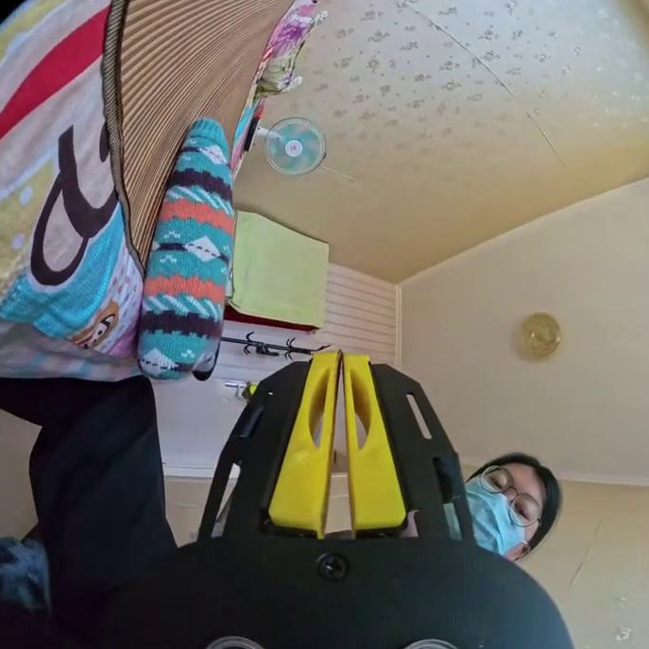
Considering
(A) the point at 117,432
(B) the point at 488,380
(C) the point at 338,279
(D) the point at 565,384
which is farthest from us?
(C) the point at 338,279

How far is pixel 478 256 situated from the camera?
2.394m

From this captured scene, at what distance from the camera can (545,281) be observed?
1.754 metres

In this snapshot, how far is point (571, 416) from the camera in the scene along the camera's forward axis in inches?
54.69

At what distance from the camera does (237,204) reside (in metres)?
2.124

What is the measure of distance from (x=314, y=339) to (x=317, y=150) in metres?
1.719

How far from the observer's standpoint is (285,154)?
4.512 feet

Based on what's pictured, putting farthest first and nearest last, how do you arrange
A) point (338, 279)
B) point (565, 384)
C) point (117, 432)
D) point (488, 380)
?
point (338, 279), point (488, 380), point (565, 384), point (117, 432)

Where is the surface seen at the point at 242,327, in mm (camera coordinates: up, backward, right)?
(-15, -2310, -727)

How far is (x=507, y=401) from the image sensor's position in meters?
1.902

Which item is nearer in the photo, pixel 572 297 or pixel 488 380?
pixel 572 297

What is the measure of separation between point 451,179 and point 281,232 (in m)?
1.491

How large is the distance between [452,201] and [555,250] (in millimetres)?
970

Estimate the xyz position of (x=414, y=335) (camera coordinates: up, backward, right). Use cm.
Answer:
(-12.2, -306.9, 107.1)

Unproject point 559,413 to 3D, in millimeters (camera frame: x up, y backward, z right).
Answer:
(-630, -1479, 1823)

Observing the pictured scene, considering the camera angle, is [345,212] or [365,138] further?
[345,212]

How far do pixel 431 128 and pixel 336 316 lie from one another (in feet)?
6.487

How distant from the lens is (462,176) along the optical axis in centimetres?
165.9

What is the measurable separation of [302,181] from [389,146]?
70.8 cm

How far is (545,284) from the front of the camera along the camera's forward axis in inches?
69.04

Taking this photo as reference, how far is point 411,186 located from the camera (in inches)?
73.37

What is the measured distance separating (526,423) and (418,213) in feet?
6.611

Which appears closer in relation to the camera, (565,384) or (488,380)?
(565,384)
